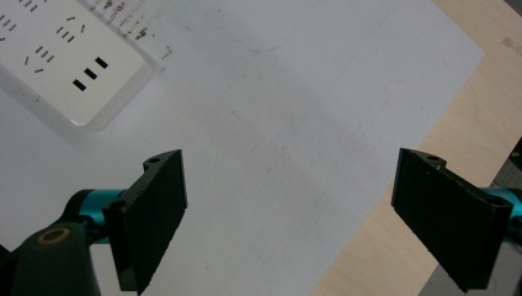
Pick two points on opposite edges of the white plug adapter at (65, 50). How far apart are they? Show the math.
Actual size ≈ 8.6 cm
Endpoints: (33, 91), (94, 16)
Size in the image = √((94 − 33)² + (91 − 16)²) = 97 px
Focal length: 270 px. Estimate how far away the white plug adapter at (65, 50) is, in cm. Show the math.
Distance from the camera = focal length × actual size / size in the image = 270 × 8.6 / 97 = 23.9 cm
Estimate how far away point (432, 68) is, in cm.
31.4
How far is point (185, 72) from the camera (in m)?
0.279
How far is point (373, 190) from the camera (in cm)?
29.4
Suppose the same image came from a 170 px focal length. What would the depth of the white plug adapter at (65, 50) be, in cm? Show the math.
Distance from the camera = focal length × actual size / size in the image = 170 × 8.6 / 97 = 15.1 cm
